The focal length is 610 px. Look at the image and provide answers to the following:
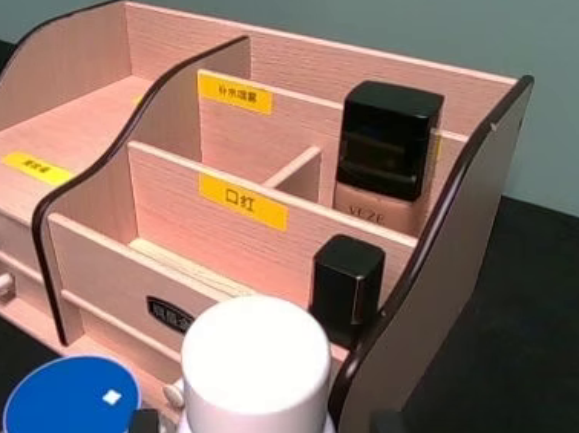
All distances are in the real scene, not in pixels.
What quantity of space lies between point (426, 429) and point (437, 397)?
22 millimetres

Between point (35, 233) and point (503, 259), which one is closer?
point (35, 233)

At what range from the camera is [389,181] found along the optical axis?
264mm

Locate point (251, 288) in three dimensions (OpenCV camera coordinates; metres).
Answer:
(-0.019, 0.036, 0.303)

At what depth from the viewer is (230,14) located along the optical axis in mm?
561

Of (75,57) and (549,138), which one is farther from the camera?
(549,138)

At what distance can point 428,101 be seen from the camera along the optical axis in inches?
10.07

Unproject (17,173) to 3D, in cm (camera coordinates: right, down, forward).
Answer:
(-14.9, -2.4, 32.0)

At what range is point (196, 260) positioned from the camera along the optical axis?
31.8cm

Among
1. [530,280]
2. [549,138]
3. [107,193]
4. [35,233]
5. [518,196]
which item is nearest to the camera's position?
[35,233]

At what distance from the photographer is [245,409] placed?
0.131 m

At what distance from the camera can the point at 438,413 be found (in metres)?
0.301

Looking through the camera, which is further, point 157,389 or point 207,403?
point 157,389

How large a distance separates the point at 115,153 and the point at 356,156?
0.402ft

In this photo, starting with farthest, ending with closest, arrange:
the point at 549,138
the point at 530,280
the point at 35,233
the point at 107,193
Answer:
the point at 549,138 > the point at 530,280 > the point at 107,193 > the point at 35,233

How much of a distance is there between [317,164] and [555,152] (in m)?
0.226

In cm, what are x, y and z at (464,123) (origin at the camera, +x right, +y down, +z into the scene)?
(9.1, -4.9, 32.6)

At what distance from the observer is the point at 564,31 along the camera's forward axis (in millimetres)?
419

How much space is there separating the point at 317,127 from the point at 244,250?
0.244 ft

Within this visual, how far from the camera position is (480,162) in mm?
258

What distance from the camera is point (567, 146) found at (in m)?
0.452

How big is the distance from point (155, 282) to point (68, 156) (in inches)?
5.11

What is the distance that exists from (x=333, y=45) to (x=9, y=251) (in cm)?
21.4
